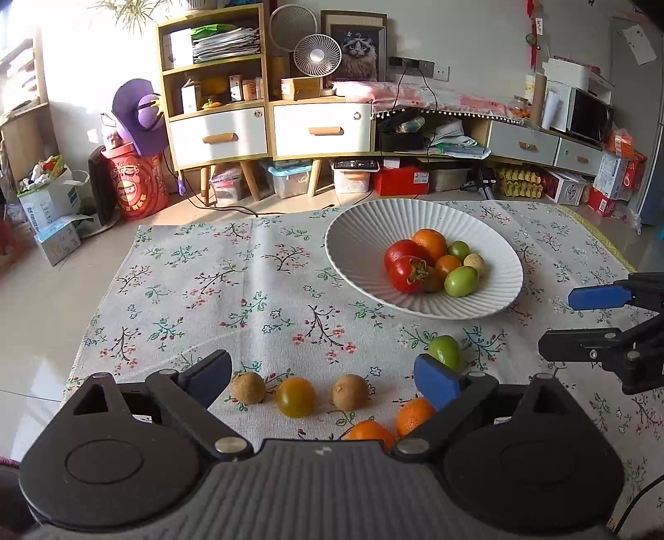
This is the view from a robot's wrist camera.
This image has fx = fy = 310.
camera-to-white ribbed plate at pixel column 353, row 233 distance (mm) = 329
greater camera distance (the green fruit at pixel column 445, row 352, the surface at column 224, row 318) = surface at column 224, row 318
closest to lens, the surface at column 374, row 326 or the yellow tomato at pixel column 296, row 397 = yellow tomato at pixel column 296, row 397
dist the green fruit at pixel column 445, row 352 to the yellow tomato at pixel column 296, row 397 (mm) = 118
